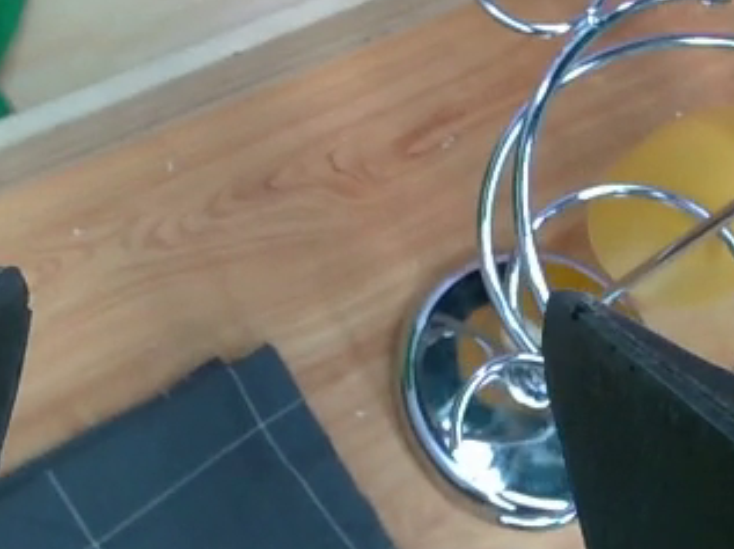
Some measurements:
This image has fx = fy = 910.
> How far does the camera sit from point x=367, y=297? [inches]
Close to 20.0 inches.
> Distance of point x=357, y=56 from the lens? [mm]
Point x=357, y=56 sits about 550 millimetres away.
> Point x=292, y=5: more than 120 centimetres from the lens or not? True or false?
False.
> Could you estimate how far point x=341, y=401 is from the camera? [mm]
About 488 millimetres from the camera.
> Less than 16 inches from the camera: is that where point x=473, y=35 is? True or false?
False.
